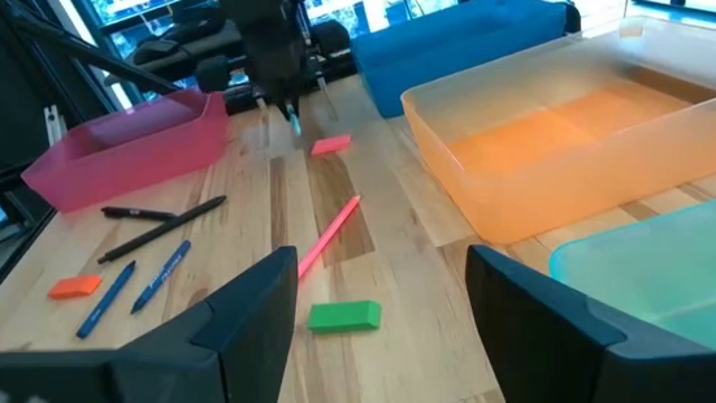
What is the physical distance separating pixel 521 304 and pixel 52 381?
72mm

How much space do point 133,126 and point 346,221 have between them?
0.486 m

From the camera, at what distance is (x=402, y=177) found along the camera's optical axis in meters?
0.423

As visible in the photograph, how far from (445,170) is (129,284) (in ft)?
1.011

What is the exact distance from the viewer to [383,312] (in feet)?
0.956

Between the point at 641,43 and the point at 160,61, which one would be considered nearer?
the point at 641,43

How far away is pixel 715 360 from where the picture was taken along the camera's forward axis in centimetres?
4.4

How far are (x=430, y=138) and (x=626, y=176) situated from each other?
5.62 inches

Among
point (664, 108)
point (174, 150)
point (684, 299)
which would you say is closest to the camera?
point (684, 299)

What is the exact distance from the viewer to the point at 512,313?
0.084 metres

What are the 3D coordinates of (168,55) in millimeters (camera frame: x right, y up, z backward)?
(-459, 354, -994)

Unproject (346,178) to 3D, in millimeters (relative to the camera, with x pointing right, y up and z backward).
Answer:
(-13, 24, -448)

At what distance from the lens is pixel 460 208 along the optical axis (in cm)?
35.9

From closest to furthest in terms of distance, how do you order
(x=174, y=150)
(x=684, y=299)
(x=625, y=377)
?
(x=625, y=377) < (x=684, y=299) < (x=174, y=150)

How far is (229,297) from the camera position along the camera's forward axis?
7.6 cm

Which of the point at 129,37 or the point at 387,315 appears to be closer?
the point at 387,315

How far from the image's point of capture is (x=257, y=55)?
17.82 inches

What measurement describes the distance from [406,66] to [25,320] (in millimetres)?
473

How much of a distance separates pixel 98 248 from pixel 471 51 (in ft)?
1.601

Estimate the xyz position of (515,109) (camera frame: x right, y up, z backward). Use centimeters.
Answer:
(16.9, 9.9, -45.3)

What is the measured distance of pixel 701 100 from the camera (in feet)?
1.253

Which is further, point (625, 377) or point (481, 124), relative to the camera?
point (481, 124)

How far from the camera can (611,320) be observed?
0.069 m
